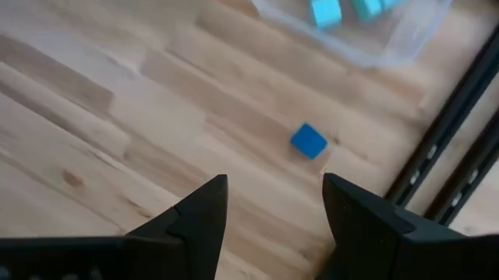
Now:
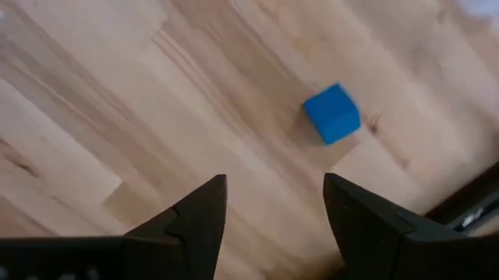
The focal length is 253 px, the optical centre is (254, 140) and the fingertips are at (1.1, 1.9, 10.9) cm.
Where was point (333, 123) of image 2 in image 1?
[308, 145]
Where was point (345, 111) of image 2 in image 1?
[312, 137]
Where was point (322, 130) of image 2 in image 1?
[305, 151]
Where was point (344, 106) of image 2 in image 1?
[312, 134]
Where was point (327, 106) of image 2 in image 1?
[302, 137]
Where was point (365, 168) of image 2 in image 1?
[340, 166]
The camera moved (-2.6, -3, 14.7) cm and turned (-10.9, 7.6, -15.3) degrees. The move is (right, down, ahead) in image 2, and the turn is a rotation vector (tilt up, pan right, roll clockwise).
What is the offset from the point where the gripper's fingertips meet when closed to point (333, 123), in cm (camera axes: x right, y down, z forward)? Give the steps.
Same point in image 1: (308, 145)
Lens distortion: small
Without the rotation = (308, 145) rotated by (10.9, -7.6, 15.3) degrees = (278, 107)
Disparity in x = 278 − 333 = -55 px
Pixels from centre = 278 − 254 = 24 px
Depth = (focal length × move right − pixels from centre × move ahead) ÷ disparity = (253 × (-2.6) − 24 × 14.7) ÷ (-55) = (-657.8 − 352.8) ÷ (-55) = -1010.6 ÷ (-55) = 18.4 cm
Right of the camera = (x − centre x) × depth ÷ focal length = (333 − 254) × 18.4 ÷ 253 = 5.7 cm
Down from the camera = (y − centre y) × depth ÷ focal length = (123 − 140) × 18.4 ÷ 253 = -1.2 cm
Offset = (right, down, depth) − fingertips = (5.7, -1.2, 18.4) − (1.1, 1.9, 10.9) = (4.6, -3.1, 7.5) cm
Would the fingertips close on that exact spot? no
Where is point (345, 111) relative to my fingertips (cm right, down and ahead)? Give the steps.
Same point in image 1: (312, 137)
Lens distortion: small
Without the rotation = (312, 137) rotated by (10.9, -7.6, 15.3) degrees = (284, 100)
Disparity in x = 284 − 345 = -61 px
Pixels from centre = 284 − 254 = 30 px
Depth = (focal length × move right − pixels from centre × move ahead) ÷ disparity = (253 × (-2.6) − 30 × 14.7) ÷ (-61) = (-657.8 − 441) ÷ (-61) = -1098.8 ÷ (-61) = 18.0 cm
Right of the camera = (x − centre x) × depth ÷ focal length = (345 − 254) × 18.0 ÷ 253 = 6.5 cm
Down from the camera = (y − centre y) × depth ÷ focal length = (111 − 140) × 18.0 ÷ 253 = -2.1 cm
Offset = (right, down, depth) − fingertips = (6.5, -2.1, 18.0) − (1.1, 1.9, 10.9) = (5.4, -4.0, 7.1) cm
Would the fingertips close on that exact spot? no
